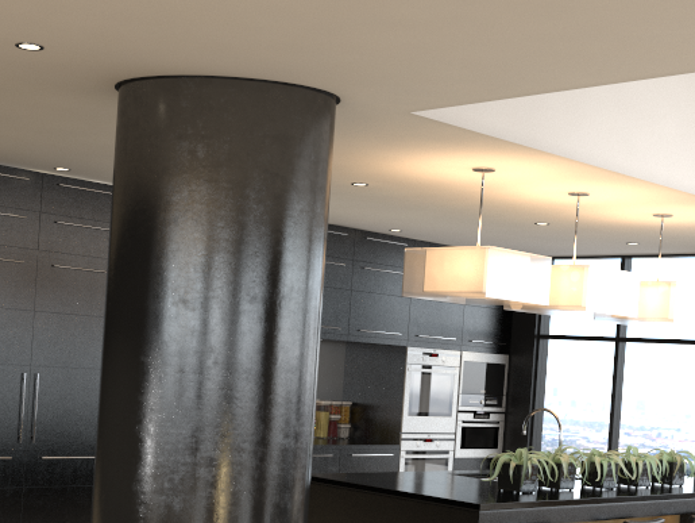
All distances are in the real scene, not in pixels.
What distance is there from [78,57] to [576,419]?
7.06 metres

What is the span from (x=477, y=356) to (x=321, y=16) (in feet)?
23.1

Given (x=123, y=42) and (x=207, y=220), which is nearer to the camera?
(x=123, y=42)

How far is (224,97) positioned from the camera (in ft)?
15.2

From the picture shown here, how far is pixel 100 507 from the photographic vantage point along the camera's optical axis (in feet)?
15.2

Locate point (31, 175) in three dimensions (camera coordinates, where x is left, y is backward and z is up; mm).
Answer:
(1949, -7295, 536)

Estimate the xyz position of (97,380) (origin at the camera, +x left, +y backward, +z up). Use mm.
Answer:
(1623, -7619, -768)

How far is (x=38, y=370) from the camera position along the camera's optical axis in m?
7.29

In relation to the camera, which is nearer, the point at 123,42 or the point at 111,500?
the point at 123,42

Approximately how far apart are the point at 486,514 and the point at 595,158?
189cm

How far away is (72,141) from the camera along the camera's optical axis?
623 centimetres

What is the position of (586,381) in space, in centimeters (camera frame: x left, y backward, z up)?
(-205, -1047, -105)

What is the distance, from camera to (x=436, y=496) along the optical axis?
563 centimetres

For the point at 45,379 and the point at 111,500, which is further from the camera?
the point at 45,379

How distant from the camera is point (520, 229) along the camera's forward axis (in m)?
8.92

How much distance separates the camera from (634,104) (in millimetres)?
6433

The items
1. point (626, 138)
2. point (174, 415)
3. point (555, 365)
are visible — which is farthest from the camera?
point (555, 365)

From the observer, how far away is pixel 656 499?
6.60 metres

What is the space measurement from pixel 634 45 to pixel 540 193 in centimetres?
323

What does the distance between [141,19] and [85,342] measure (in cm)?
400

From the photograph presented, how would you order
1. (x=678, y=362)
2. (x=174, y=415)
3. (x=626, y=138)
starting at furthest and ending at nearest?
(x=678, y=362) > (x=626, y=138) > (x=174, y=415)

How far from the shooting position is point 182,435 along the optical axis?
4528mm

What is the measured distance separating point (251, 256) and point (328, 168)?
516mm
